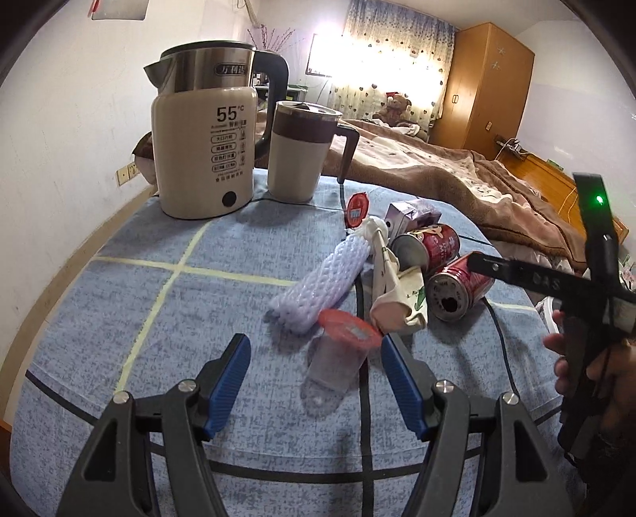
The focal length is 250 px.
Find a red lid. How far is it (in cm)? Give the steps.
Pixel: (341, 325)
Edge pixels: (345, 342), (354, 316)
Apparent span = √((354 - 345)² + (342 - 316)²) = 28 px
Real span ≈ 1.7 cm
Depth = focal length × real span / apparent span = 250 × 1.7 / 28 = 15.2 cm
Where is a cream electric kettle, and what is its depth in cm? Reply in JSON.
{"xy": [204, 106], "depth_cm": 18.8}
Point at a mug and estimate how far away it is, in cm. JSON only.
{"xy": [303, 130], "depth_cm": 25.8}
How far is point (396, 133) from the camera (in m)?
1.528
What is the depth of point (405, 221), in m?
0.253
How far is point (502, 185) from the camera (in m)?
1.118
